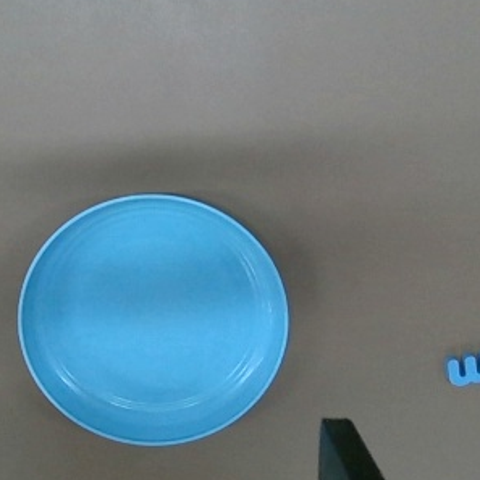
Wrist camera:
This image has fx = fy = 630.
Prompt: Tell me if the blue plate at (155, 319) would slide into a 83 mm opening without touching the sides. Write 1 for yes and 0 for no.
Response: 0

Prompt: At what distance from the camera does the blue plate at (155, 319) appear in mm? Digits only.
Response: 476

